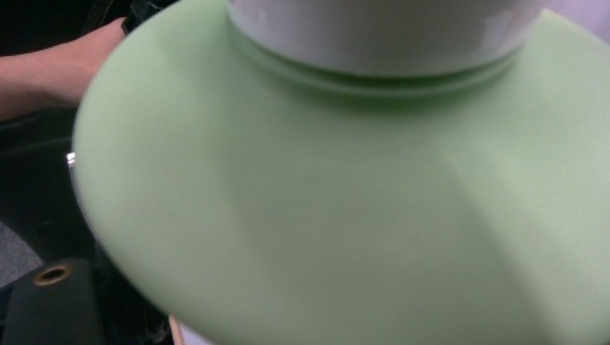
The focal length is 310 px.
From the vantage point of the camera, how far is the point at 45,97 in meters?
0.271

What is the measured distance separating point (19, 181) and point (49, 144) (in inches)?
2.52

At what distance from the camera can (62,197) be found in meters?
0.364

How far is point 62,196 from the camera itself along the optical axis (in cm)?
36.2

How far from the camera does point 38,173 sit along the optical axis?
0.321m

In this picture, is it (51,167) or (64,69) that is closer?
(64,69)

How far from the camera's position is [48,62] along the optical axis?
0.264m

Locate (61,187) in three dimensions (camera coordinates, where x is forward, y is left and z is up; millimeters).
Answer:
(351, 275, -16)

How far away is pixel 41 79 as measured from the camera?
10.37 inches

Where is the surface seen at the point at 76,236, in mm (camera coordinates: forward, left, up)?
(423, 309, -87)

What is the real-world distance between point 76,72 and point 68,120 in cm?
6.7

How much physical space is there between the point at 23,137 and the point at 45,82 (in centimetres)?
6.7

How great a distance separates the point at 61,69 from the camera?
26.1 cm

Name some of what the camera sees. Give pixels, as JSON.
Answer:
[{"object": "green shoulder", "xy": [346, 216]}]

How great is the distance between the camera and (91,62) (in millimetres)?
259
